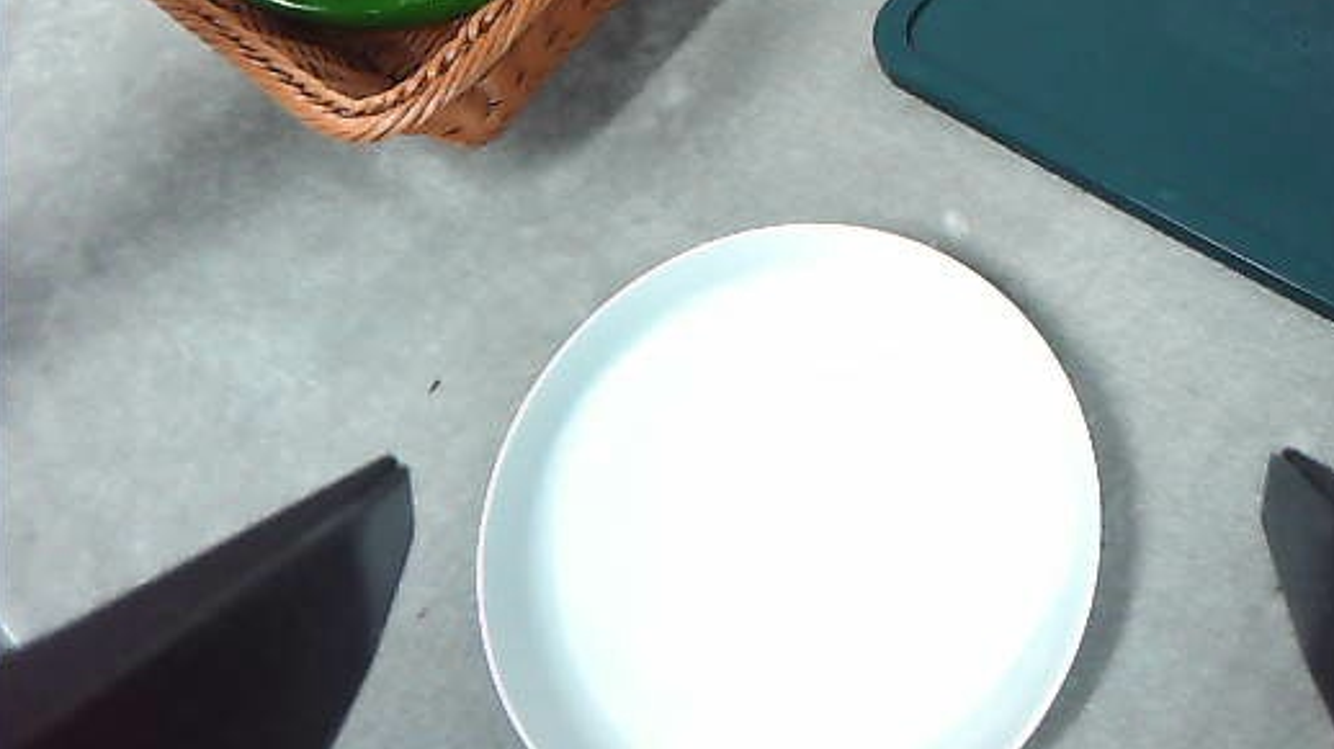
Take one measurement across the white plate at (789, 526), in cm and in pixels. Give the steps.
Actual span ≈ 18.4 cm
Edges: (480, 528), (1100, 528)
Span in the image = 1100 − 480 = 620 px
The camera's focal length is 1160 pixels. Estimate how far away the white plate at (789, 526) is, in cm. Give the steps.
Depth = focal length × actual span / span in the image = 1160 × 18.4 / 620 = 34.4 cm
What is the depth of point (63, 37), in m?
0.54
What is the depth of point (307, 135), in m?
0.48
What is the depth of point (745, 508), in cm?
35.3
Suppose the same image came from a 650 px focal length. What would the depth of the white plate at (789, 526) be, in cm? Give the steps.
Depth = focal length × actual span / span in the image = 650 × 18.4 / 620 = 19.3 cm
